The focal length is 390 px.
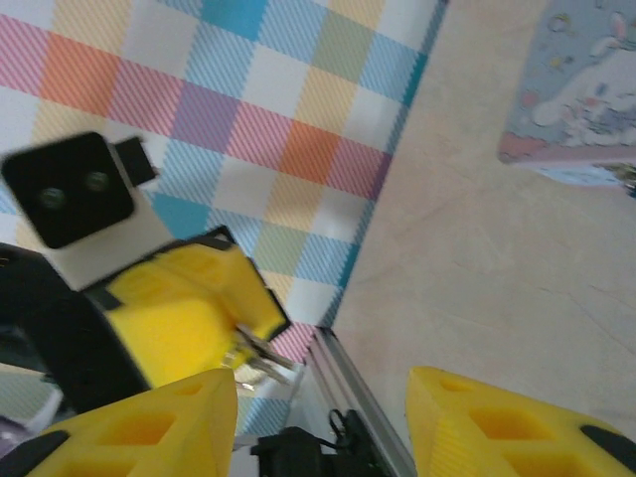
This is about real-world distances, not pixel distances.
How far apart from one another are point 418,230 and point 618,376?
28.3cm

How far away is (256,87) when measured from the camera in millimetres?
606

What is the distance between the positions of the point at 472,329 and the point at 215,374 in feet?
1.174

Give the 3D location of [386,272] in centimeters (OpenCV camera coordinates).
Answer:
(10.5, 4.8, 56.5)

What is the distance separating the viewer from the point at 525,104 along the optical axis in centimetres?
29.4

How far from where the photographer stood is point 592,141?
237mm

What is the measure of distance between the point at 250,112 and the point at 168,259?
1.653 ft

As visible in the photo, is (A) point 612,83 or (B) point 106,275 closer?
(B) point 106,275

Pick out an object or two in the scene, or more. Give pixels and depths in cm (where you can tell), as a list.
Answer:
- table (467, 268): 41.4 cm
- key (260, 364)
- cartoon-print tin (581, 89): 25.2 cm

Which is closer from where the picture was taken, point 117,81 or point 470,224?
point 470,224

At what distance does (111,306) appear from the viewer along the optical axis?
0.421 feet

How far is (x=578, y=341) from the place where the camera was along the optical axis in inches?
11.40

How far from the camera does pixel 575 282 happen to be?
302mm

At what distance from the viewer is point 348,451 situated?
0.525 m

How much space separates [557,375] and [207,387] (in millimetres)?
313

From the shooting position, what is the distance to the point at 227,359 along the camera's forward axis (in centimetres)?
11.9

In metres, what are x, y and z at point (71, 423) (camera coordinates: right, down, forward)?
(-0.042, 0.032, 0.066)

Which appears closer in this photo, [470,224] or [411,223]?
[470,224]
